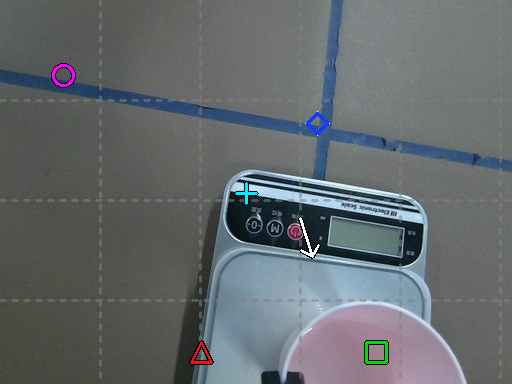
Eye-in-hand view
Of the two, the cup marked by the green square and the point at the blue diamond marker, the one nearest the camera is the cup marked by the green square.
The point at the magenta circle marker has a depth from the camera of 28.1 cm.
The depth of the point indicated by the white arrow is 24.5 cm.
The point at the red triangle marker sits 23.0 cm from the camera.
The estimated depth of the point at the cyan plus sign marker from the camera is 26.1 cm.
